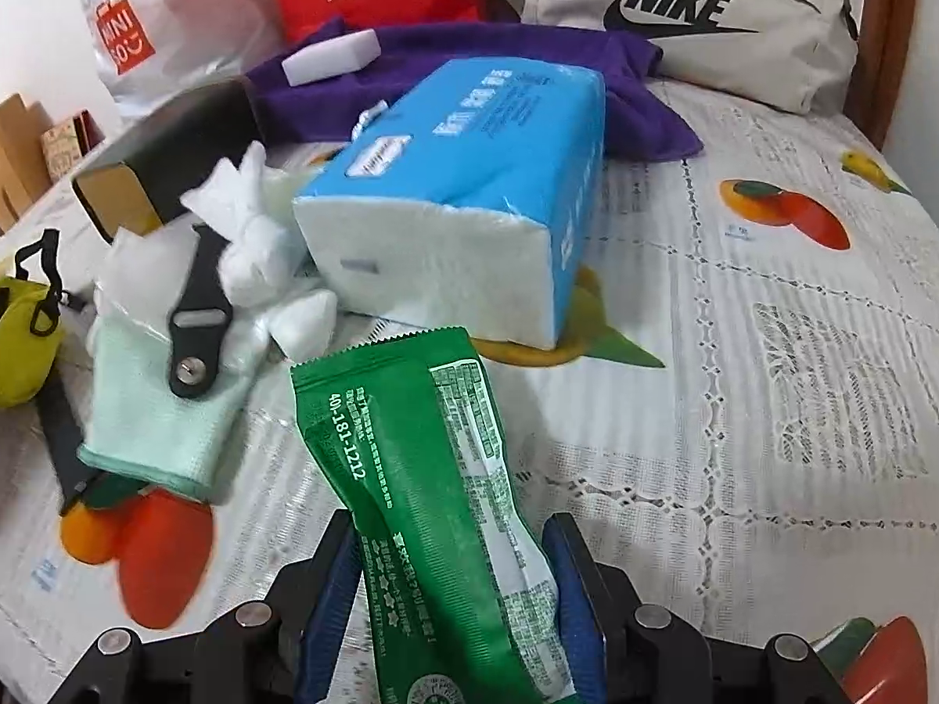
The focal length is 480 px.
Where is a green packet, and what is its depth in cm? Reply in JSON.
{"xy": [397, 421], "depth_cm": 12.0}
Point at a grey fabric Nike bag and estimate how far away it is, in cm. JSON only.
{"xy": [754, 39], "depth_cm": 26.9}
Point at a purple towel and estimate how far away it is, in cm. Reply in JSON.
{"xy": [645, 131], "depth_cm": 22.5}
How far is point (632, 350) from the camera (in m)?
0.162
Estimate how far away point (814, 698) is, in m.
0.048
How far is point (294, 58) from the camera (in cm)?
34.7
